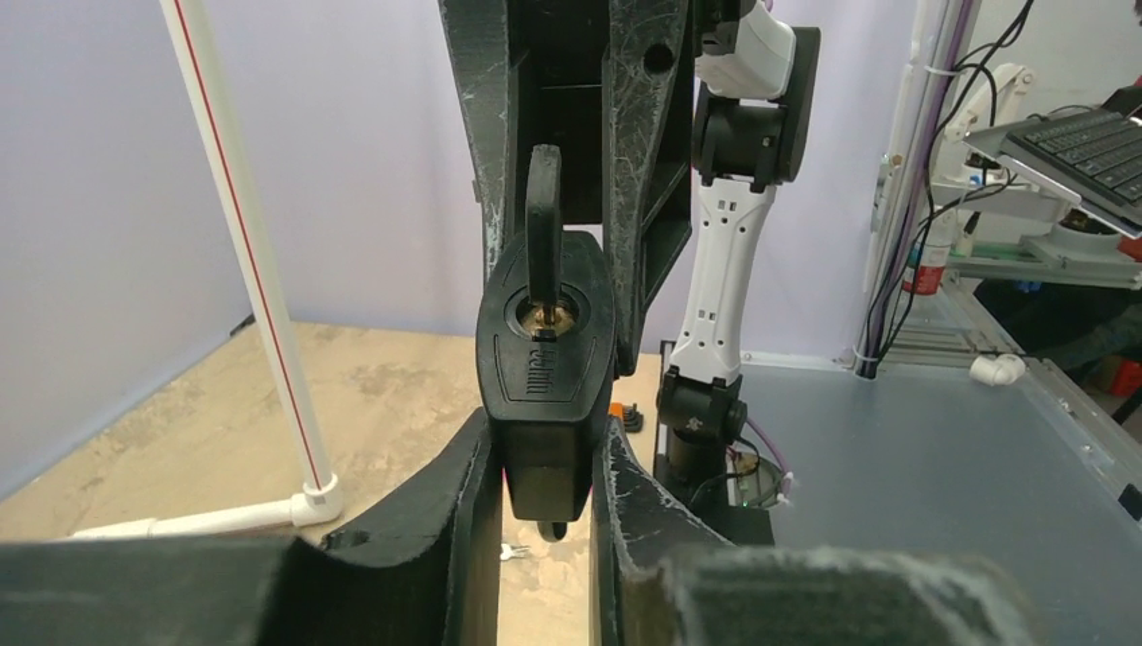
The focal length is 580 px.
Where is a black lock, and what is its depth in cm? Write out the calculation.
Position in the image: (544, 339)
Edges: (546, 146), (546, 522)
Size in pixels = 522 − 146 = 376 px
Physical size ≈ 7.0 cm
Depth = focal length × physical size ÷ size in pixels = 580 × 7.0 ÷ 376 = 10.8 cm
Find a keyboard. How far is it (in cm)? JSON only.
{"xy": [1088, 141], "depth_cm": 59.2}
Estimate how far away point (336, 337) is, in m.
0.96
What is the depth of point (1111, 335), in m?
1.30
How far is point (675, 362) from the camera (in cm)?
58.7
